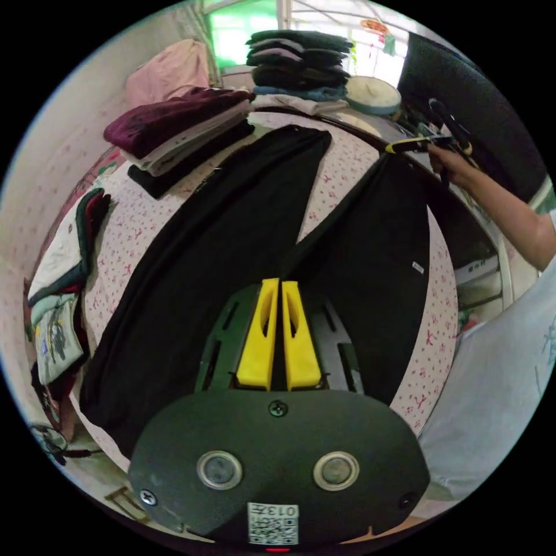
Input: How far into the scene is the spot at (329, 156), counting from the camera?
Output: 33.0 centimetres
Input: What's the z-distance of the spot at (152, 310) from the camera?
Output: 21.6 centimetres
Input: Length of the straight line joining the spot at (368, 248) and the spot at (417, 249)?
Output: 12.5 centimetres
Input: From the camera, how far is the spot at (375, 290)?
Output: 23.5 centimetres
Input: Camera-to-spot at (417, 249) range?
Output: 25.8 centimetres
Input: I want to know how far the spot at (368, 248) is from the camera.
Output: 25.8 centimetres
